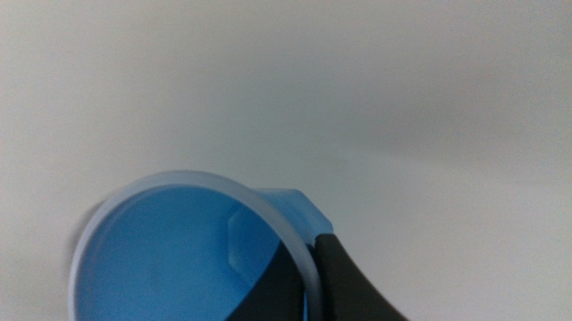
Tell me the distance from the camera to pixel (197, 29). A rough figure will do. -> 284 mm.
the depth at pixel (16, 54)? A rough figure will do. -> 309 mm.
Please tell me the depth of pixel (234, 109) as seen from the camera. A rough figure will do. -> 270 mm.
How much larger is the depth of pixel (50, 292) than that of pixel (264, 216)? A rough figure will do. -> 62 mm.
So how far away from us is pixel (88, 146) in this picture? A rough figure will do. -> 285 mm.
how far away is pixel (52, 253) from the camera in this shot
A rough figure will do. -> 278 mm.
